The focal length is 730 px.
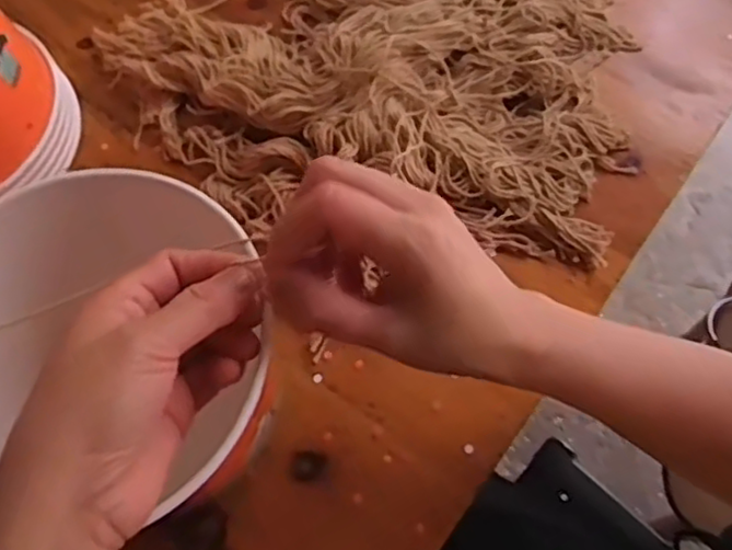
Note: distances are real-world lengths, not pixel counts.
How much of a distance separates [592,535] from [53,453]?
1.583ft

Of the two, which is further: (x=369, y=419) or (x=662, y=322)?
(x=662, y=322)

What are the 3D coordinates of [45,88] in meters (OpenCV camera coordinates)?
(-0.212, -0.125, 0.488)

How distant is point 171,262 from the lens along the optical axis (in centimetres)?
33.0

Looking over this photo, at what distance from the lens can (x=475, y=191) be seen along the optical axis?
1.527ft

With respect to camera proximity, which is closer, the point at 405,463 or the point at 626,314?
the point at 405,463

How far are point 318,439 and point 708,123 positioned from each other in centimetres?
34.2

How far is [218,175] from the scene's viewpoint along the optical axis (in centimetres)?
49.6

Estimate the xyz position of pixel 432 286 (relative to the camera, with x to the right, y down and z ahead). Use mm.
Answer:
(27, 4, 293)

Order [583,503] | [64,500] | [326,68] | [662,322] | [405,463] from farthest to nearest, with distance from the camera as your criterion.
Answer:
[662,322], [583,503], [326,68], [405,463], [64,500]

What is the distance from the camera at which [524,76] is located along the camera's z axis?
497mm

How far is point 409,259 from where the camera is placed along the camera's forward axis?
0.942 feet

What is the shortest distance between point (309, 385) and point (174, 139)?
19.6 cm

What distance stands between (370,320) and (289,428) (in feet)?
0.551

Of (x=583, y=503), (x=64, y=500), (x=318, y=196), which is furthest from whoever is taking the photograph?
(x=583, y=503)

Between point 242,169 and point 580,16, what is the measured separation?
26.8 cm

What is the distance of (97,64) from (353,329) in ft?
1.181

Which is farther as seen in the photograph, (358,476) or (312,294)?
(358,476)

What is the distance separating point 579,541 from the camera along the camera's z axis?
1.953 feet

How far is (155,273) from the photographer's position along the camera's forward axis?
1.053 feet

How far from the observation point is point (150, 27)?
1.760 feet

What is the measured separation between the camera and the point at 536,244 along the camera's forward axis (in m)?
0.468

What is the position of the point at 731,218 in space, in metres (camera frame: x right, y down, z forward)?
(0.636, -0.098, 1.219)
